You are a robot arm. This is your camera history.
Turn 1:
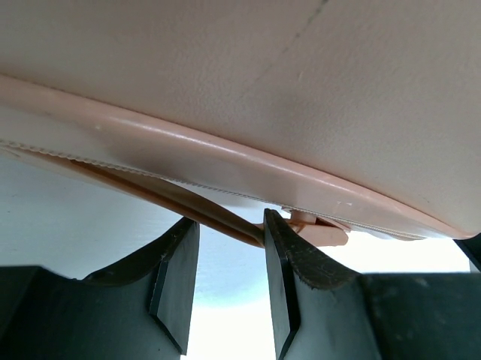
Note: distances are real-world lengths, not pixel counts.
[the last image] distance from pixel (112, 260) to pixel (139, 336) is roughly 114 millimeters
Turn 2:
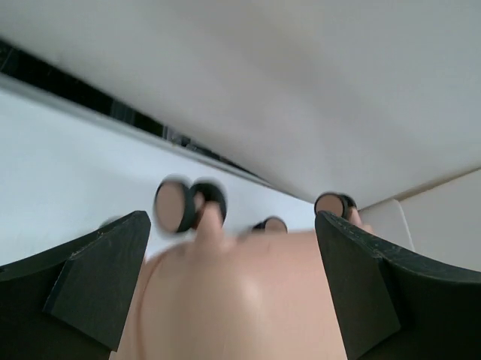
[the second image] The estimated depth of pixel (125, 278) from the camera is 120 millimeters.
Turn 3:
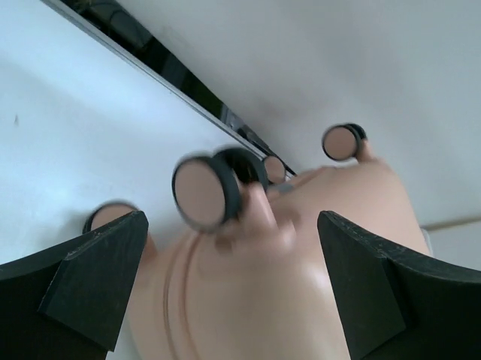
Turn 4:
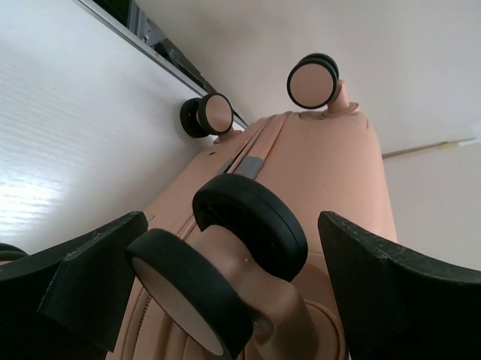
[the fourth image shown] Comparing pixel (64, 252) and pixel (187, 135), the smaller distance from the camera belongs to pixel (64, 252).
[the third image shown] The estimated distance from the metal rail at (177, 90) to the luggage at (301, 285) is 374 millimeters.
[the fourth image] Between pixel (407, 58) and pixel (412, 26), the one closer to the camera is pixel (412, 26).
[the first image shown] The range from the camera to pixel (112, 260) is 167 millimeters.
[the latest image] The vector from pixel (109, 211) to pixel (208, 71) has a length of 278 millimeters.
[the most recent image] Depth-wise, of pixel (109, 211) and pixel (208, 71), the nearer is pixel (109, 211).
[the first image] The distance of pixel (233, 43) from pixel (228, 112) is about 19 millimeters.
